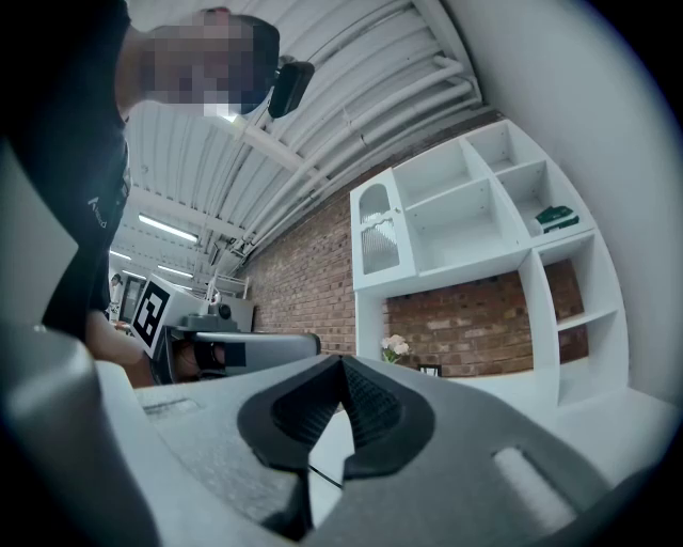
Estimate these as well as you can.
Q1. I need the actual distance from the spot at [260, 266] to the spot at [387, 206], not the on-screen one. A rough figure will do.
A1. The distance is about 9 feet.

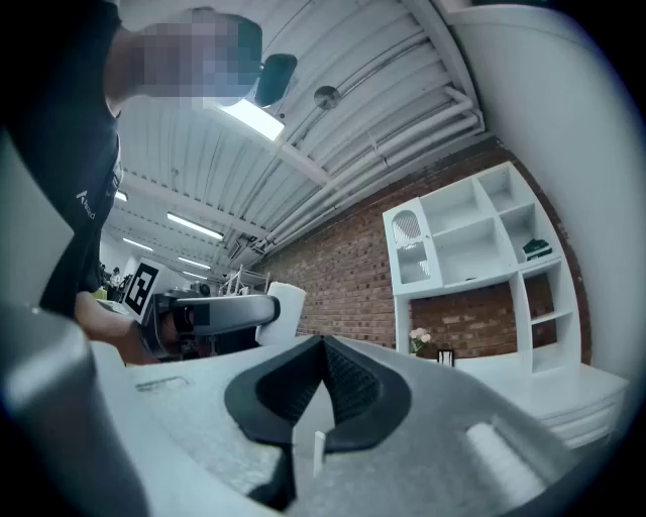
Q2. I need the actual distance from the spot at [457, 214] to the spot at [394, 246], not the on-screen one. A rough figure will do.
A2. The distance is about 2 feet.

